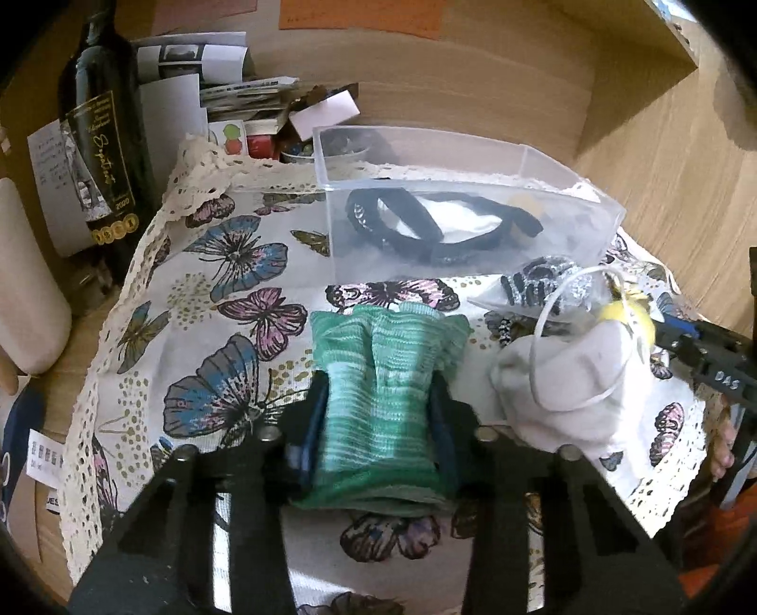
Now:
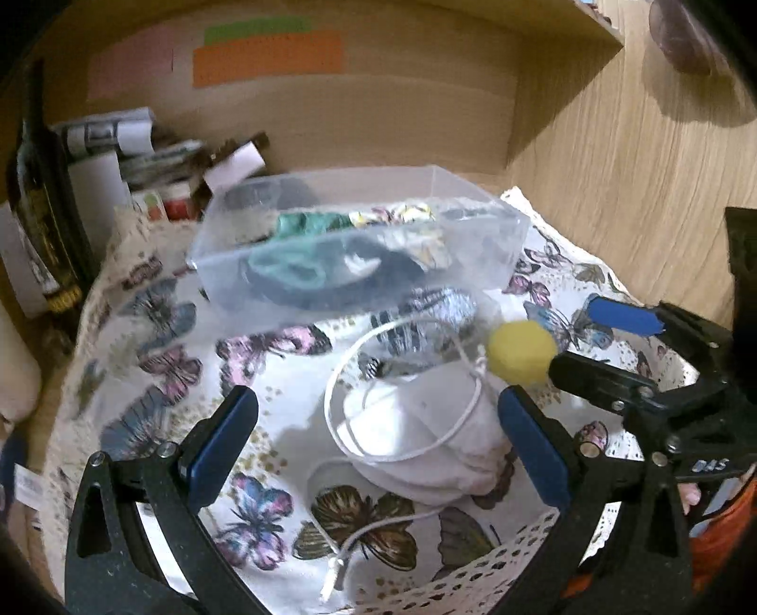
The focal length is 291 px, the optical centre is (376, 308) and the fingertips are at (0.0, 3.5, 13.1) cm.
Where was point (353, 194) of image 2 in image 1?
[441, 160]
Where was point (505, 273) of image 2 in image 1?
[595, 258]
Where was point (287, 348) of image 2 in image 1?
[414, 301]
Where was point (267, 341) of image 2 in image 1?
[391, 291]
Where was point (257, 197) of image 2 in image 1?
[349, 145]
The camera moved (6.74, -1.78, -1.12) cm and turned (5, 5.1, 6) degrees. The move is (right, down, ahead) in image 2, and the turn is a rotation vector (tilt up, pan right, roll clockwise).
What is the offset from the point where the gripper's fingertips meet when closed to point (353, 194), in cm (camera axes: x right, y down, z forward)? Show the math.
Same point in image 1: (441, 160)
Lens distortion: too large to triangulate
Depth ≈ 33.3 cm
Right of the camera ≈ -2.8 cm
Down from the camera ≈ -13.8 cm
From the fingertips = (right, down, depth) - fingertips = (-2.8, -13.8, 33.3) - (0.0, 3.5, 13.1) = (-2.8, -17.3, 20.2) cm
If I closed now, would that point be between the fingertips? no
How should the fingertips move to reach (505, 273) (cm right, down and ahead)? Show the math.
Same point in image 1: (595, 258)
Lens distortion: too large to triangulate
Depth ≈ 23.5 cm
Right of the camera ≈ 11.2 cm
Down from the camera ≈ -3.0 cm
From the fingertips = (right, down, depth) - fingertips = (11.2, -3.0, 23.5) - (0.0, 3.5, 13.1) = (11.2, -6.5, 10.4) cm
If I closed now, would that point be between the fingertips? no
